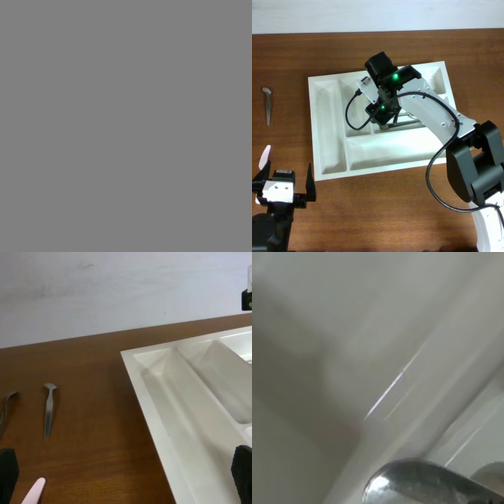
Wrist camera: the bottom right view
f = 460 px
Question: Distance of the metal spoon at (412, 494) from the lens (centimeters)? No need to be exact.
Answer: Around 12cm

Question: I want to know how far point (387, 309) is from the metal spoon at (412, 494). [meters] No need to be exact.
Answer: Around 0.06m

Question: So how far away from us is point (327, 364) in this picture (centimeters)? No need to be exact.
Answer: Around 16cm

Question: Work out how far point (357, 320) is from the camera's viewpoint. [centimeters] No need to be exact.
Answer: Around 15cm

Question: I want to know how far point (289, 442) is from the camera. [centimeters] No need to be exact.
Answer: Around 15cm

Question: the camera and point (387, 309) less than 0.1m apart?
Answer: No

